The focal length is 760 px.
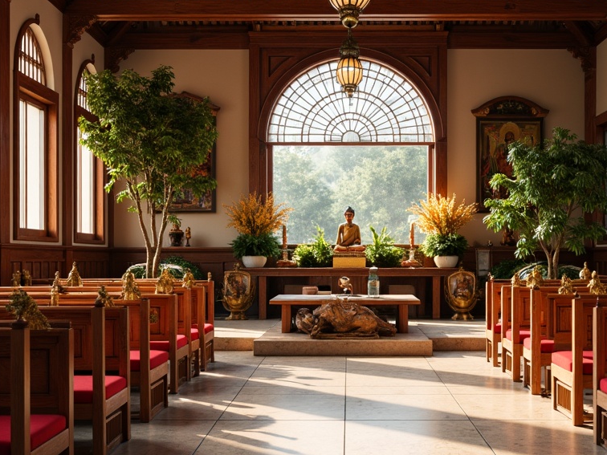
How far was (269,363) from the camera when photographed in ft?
25.7

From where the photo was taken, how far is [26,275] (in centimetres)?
774

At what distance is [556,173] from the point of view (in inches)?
382

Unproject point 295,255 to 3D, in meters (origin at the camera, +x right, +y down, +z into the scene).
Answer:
(-0.11, 0.44, 11.82)

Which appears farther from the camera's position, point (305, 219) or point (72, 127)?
point (305, 219)

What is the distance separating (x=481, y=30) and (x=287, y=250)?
4855mm

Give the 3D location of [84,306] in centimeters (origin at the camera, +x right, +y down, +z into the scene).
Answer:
(-128, 47, 455)

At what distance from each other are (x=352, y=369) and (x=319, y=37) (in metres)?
7.01

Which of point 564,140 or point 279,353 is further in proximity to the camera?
point 564,140

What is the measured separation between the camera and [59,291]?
5.36 meters

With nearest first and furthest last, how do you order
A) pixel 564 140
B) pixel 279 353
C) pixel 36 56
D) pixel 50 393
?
pixel 50 393 < pixel 279 353 < pixel 36 56 < pixel 564 140

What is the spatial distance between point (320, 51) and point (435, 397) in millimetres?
8102

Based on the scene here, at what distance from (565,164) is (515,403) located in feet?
16.9

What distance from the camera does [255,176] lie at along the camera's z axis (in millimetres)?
12604

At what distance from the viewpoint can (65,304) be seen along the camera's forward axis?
5214mm

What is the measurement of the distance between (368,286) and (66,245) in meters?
4.06

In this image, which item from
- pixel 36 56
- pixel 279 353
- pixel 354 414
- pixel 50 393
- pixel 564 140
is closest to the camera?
pixel 50 393

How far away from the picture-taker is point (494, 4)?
10240mm

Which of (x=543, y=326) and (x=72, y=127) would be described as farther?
(x=72, y=127)

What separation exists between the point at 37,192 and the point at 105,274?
2.88m

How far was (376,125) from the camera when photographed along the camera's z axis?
1305 cm

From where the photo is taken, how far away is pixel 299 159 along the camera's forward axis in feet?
44.3

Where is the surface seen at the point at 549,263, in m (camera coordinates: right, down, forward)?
(3.37, 0.49, 10.24)
